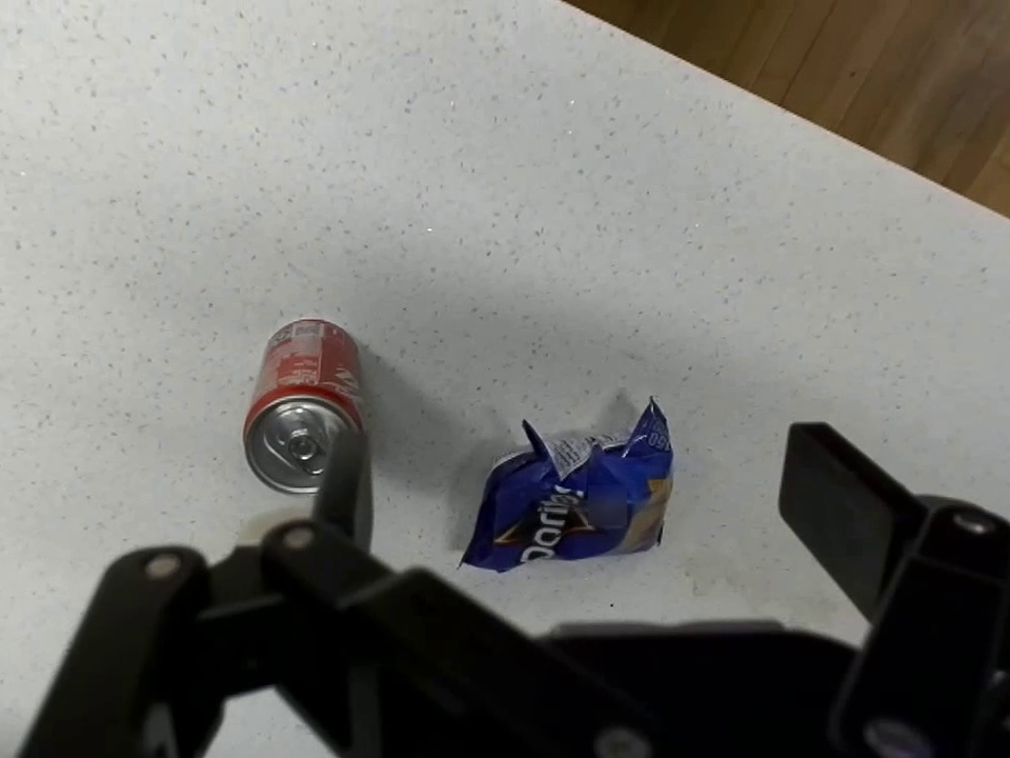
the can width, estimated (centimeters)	5
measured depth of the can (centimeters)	35
